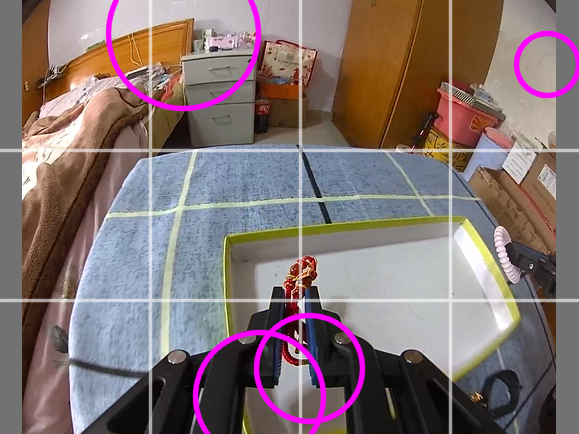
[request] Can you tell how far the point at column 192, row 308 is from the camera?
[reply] Roughly 15.4 centimeters from the viewpoint.
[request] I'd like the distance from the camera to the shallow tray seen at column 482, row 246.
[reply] Maybe 19.3 centimeters.
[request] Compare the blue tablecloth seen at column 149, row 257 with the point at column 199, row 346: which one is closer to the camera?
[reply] The point at column 199, row 346 is nearer the lens.
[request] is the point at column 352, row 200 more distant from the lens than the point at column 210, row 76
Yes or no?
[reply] No.
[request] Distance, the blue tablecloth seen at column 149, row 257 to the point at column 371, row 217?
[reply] About 23.4 centimeters apart.
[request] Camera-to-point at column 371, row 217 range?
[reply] 24.5 centimeters.
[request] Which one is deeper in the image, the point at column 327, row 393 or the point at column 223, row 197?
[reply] The point at column 223, row 197 lies farther out.
